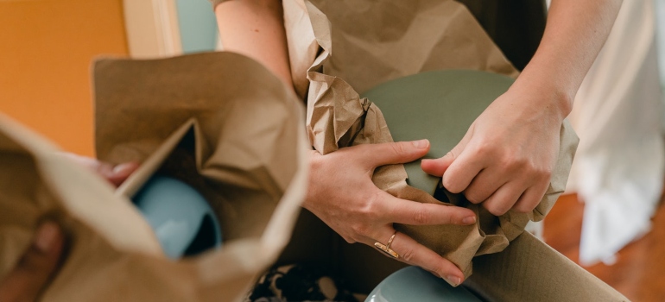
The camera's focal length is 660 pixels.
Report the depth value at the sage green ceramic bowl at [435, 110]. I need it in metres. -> Its depth is about 0.721 metres.
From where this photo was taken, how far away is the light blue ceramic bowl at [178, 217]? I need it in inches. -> It's roughly 17.8 inches from the lens.
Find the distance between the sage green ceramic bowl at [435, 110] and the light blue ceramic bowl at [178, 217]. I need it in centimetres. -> Looks like 35.8 centimetres.
